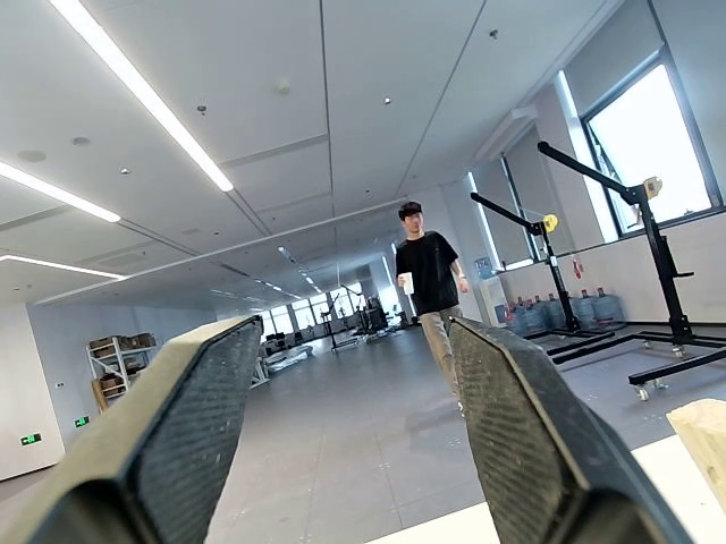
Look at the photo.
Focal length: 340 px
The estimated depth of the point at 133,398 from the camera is 2.3 inches.
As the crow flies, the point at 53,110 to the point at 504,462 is 108.8 inches.
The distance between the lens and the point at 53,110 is 75.1 inches.
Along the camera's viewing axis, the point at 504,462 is 2.6 inches out.
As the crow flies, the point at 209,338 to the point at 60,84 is 100.6 inches.
